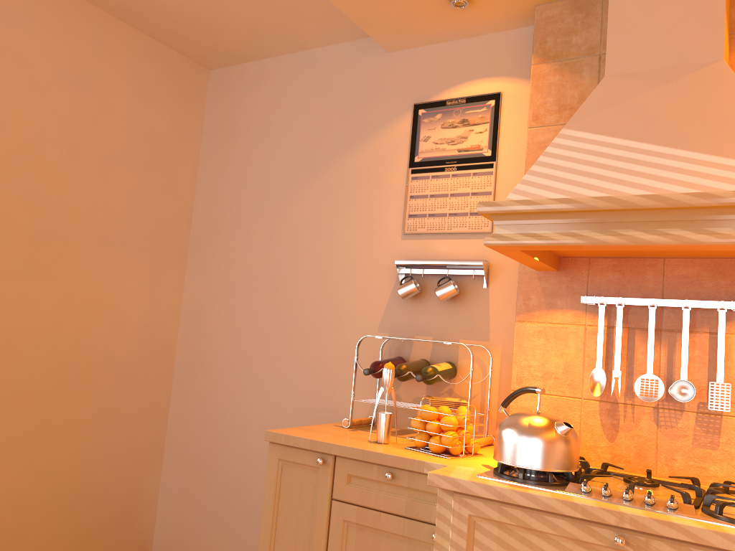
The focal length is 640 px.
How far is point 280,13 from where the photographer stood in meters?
2.95

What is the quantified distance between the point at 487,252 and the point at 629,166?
0.88m

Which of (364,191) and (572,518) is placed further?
(364,191)

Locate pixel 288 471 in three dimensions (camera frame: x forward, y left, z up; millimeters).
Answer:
(2277, 284, -702)

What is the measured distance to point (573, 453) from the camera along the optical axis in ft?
5.81

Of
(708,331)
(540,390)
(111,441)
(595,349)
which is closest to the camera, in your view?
(540,390)

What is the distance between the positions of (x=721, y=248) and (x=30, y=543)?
9.68 ft

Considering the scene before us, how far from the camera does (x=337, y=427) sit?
2.57 metres

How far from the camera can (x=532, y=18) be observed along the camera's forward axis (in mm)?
2600

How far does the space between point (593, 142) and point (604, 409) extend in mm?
901

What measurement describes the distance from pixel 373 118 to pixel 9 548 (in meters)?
2.49

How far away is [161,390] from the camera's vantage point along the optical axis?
3416 millimetres

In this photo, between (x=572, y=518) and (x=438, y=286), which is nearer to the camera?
(x=572, y=518)

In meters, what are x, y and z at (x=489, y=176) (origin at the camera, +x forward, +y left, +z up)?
(2.66, -0.51, 0.41)

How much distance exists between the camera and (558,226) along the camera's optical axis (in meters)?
1.82

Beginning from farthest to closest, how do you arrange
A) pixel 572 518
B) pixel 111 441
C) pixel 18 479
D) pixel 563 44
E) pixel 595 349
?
pixel 111 441 → pixel 18 479 → pixel 563 44 → pixel 595 349 → pixel 572 518

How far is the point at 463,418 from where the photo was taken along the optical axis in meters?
2.13

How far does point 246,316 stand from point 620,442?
6.19ft

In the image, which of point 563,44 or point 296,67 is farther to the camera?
point 296,67

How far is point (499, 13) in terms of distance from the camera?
2590mm

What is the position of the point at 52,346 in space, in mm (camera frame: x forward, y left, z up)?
(2883, 1425, -323)

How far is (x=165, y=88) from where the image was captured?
134 inches

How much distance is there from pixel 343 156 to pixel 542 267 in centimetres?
123
